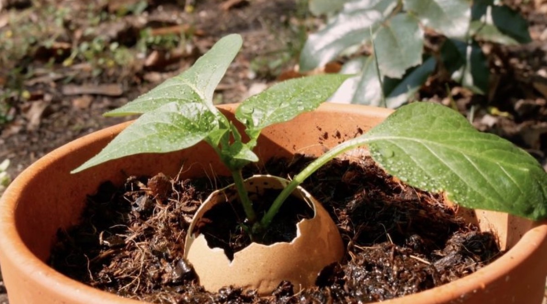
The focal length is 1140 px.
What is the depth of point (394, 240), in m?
0.354
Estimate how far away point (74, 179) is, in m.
0.377
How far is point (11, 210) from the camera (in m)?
0.338
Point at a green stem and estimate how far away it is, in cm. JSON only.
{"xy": [305, 176], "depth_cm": 33.2}
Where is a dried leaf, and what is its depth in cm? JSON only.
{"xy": [93, 90], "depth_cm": 71.6}
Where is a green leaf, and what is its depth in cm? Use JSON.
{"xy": [159, 133], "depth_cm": 32.0}
